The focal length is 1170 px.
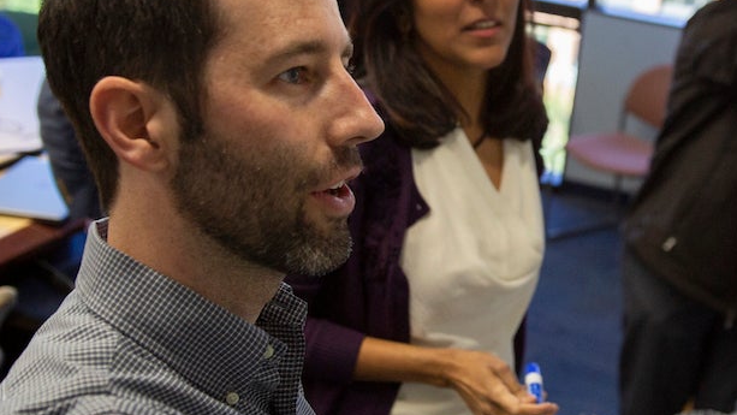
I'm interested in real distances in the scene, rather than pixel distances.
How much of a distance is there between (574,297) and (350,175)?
13.7 feet

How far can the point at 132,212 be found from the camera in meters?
1.02

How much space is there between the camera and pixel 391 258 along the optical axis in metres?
1.71

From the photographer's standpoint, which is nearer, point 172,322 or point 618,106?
point 172,322

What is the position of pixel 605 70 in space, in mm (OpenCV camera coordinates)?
(1251, -728, 6131)

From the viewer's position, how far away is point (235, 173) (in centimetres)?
97

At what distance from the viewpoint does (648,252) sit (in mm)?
2722

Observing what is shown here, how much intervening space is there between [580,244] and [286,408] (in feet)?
15.5

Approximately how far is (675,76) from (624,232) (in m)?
0.41

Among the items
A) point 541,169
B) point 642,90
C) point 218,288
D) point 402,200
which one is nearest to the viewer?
point 218,288

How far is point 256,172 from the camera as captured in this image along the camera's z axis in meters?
0.97

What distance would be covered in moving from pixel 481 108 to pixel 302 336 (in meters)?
0.86

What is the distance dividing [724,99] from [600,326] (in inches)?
91.1

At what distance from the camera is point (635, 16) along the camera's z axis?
6.10 meters

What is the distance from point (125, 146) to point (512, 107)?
1.05 metres

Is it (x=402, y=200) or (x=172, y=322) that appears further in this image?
(x=402, y=200)

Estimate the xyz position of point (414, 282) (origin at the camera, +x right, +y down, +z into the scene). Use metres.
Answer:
(0.07, 0.11, 1.73)

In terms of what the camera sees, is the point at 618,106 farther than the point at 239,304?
Yes

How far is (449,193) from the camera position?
1.76m

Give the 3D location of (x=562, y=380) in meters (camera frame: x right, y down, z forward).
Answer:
(0.71, 0.64, 4.27)

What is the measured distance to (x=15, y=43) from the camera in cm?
547

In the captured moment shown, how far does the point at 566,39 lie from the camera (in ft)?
20.9

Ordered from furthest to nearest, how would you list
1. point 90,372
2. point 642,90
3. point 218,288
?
point 642,90, point 218,288, point 90,372
